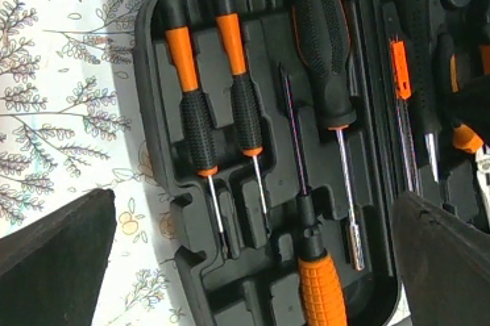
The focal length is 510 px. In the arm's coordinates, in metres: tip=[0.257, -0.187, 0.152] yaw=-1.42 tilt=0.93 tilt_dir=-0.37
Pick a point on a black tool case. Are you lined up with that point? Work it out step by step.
Black tool case: pixel (244, 301)
Spot straight below the gripper: (103, 146)
Error right in the image ≈ 0.072 m
Error up in the image ≈ -0.093 m
Image right, in the arm's axes = (cos(yaw), sin(yaw)) = (cos(-1.42), sin(-1.42)) = (0.150, -0.989)
Image up, in the arm's axes = (-sin(yaw), cos(yaw)) = (0.989, 0.150)
Move = error right × image right + error up × image up = 0.072 × (0.150, -0.989) + (-0.093) × (0.989, 0.150) = (-0.081, -0.085) m
New position = tip + move = (0.257, -0.187) + (-0.081, -0.085) = (0.176, -0.272) m
Distance to move = √((-0.081)² + (-0.085)²) = 0.117 m
Lined up (within 0.02 m)? 0.117 ≥ 0.02, so no
